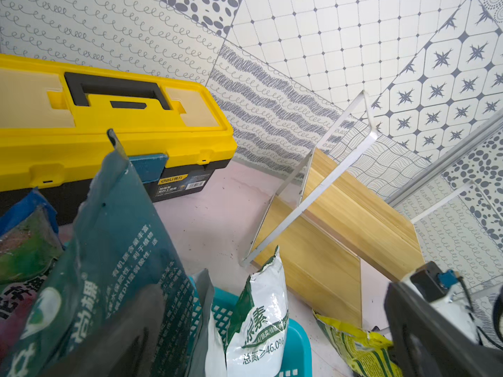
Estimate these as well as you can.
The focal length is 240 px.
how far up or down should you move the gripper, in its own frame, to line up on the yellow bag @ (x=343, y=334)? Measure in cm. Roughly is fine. down by 34 centimeters
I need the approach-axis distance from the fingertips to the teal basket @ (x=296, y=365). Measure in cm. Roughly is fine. 11 centimeters
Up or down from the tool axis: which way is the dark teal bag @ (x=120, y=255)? down
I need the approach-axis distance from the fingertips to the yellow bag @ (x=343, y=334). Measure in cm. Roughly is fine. 18 centimeters
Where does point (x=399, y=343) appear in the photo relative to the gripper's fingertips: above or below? below
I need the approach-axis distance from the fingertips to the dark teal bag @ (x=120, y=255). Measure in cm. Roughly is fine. 5 centimeters
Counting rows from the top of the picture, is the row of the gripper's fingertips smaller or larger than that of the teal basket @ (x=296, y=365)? smaller
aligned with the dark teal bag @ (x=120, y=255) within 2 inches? no
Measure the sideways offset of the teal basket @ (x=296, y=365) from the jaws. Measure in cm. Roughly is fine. right by 3 centimeters
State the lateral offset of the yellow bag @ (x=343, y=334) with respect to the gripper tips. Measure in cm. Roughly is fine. right by 12 centimeters
